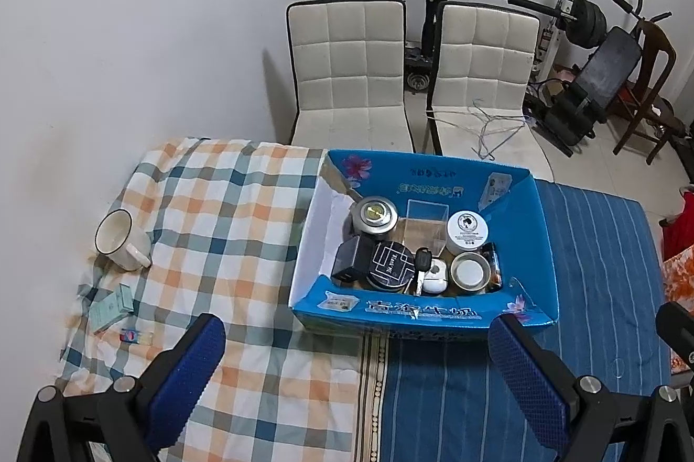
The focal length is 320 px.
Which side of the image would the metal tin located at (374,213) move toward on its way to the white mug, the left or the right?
Left
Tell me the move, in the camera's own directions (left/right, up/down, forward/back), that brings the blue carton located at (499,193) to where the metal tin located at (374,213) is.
8 in left, 1 in down, 0 in back
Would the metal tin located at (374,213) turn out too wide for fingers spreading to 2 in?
Yep
